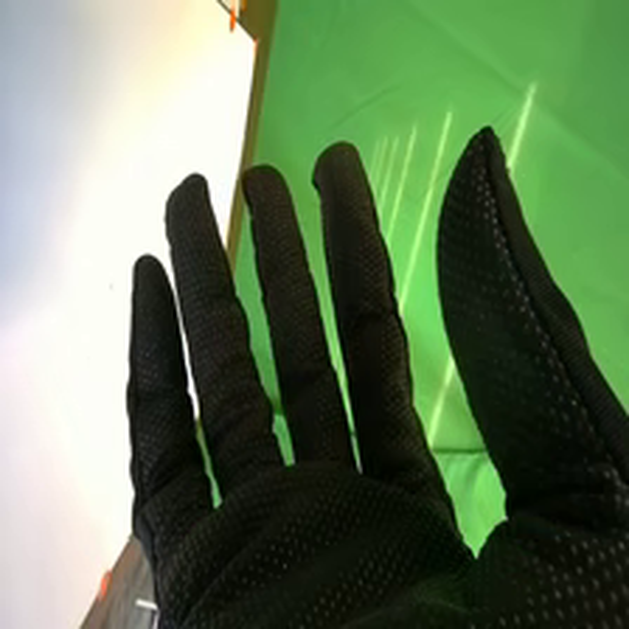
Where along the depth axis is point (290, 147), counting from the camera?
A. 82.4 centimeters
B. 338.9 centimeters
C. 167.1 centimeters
A
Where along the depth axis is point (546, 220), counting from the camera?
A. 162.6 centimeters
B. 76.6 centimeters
B
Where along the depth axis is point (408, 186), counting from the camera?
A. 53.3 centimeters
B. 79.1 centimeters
B
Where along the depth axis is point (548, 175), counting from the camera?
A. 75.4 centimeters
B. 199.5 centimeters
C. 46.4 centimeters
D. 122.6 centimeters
A
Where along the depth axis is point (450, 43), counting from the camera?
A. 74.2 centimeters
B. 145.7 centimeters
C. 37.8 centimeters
A
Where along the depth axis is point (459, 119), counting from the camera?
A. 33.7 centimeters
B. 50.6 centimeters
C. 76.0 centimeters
C
